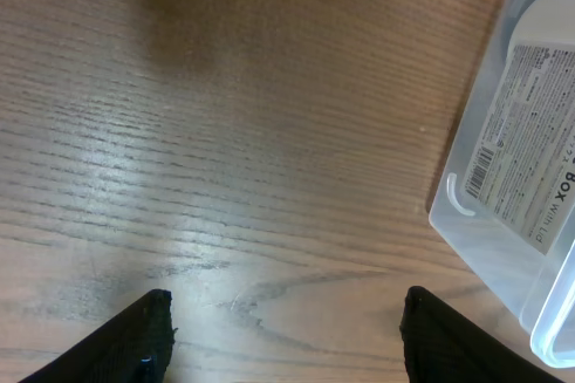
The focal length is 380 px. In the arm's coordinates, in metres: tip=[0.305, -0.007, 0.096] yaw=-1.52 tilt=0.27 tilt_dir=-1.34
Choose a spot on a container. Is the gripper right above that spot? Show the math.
Container: pixel (540, 213)
Going straight down, the gripper lands at: (225, 158)
Gap right in the image ≈ 0.107 m
Gap up in the image ≈ 0.001 m
Image right, in the arm's axes = (cos(yaw), sin(yaw)) = (cos(-1.52), sin(-1.52)) = (0.051, -0.999)
Image up, in the arm's axes = (-sin(yaw), cos(yaw)) = (0.999, 0.051)
Move = gap right · image right + gap up · image up = 0.107 · (0.051, -0.999) + 0.001 · (0.999, 0.051) = (0.006, -0.107) m
New position = tip + move = (0.305, -0.007) + (0.006, -0.107) = (0.311, -0.114) m
Distance to move = √(0.006² + (-0.107)²) = 0.107 m
Lined up (within 0.02 m)? 0.107 ≥ 0.02, so no
